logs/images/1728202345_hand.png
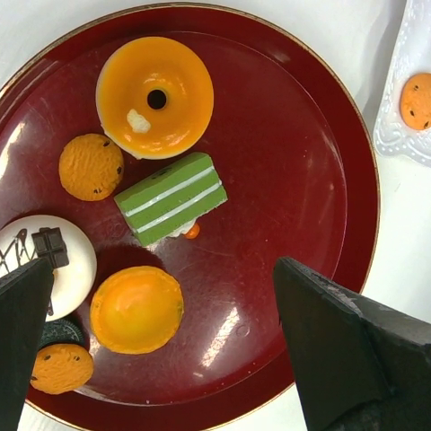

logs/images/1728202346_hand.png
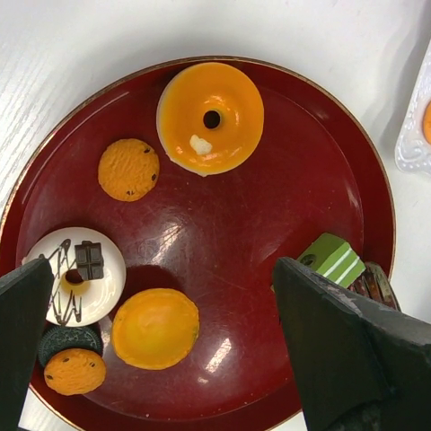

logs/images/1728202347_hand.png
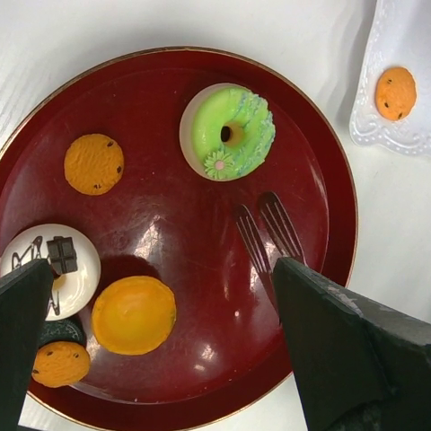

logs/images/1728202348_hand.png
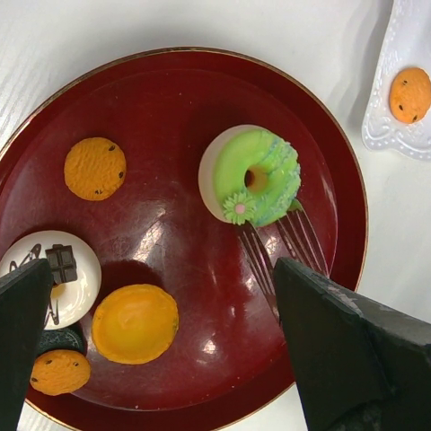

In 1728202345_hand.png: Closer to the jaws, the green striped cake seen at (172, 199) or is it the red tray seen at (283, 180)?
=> green striped cake
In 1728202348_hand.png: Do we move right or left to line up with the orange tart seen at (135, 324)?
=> left
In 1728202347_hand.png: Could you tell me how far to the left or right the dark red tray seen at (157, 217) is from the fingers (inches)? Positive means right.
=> -0.2
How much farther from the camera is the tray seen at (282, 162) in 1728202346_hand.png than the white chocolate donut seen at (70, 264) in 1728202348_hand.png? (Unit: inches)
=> 1.9
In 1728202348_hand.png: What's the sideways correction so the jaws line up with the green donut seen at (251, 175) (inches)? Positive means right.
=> +2.3
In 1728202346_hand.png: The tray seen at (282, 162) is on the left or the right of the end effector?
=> right
